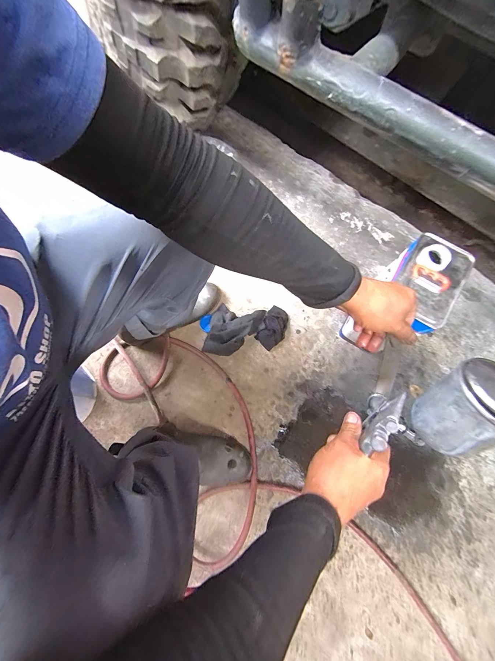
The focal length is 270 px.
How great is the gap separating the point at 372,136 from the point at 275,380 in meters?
0.744

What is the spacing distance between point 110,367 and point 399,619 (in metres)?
0.794

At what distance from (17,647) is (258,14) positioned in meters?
0.622

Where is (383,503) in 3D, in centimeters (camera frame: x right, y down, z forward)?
(28.1, 36.0, 57.2)

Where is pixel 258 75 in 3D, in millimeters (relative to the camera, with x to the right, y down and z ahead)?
(34, -785, 841)

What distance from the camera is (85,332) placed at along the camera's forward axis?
1.145 ft

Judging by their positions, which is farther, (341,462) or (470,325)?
(470,325)

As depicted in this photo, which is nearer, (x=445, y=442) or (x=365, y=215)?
(x=445, y=442)

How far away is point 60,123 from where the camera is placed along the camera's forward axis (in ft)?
0.540

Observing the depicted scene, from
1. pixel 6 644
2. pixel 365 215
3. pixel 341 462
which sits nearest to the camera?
pixel 6 644

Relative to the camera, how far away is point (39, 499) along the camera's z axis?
233mm

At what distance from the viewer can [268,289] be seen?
0.729 metres

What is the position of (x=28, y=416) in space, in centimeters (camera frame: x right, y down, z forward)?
(-24.3, 9.6, 30.0)

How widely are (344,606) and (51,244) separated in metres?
0.790

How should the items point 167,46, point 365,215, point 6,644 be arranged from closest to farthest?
point 6,644 → point 167,46 → point 365,215

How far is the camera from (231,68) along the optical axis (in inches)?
21.29

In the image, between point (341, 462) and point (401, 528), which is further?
point (401, 528)

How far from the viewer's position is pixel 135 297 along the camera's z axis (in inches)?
13.48

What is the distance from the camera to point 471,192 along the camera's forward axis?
0.746 m

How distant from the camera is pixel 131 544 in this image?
20.8 cm

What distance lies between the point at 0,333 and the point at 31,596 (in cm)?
17.4

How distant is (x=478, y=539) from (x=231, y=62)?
3.558 ft

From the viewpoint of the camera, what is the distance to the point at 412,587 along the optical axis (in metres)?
0.543
